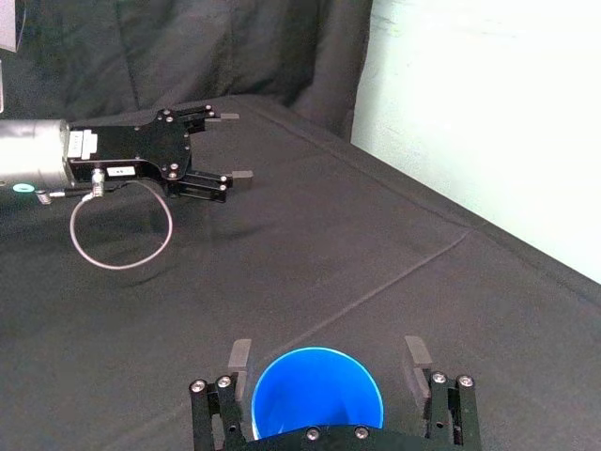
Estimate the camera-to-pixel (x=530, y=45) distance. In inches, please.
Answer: 23.9 inches
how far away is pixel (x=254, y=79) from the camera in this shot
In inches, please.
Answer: 31.5 inches
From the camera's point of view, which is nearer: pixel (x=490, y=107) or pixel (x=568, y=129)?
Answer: Pixel (x=568, y=129)
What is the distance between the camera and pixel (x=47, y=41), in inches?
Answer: 23.8 inches
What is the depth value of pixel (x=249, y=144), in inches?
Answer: 24.5 inches
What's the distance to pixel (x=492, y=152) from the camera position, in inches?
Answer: 28.4 inches
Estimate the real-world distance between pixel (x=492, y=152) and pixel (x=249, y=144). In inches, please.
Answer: 18.6 inches
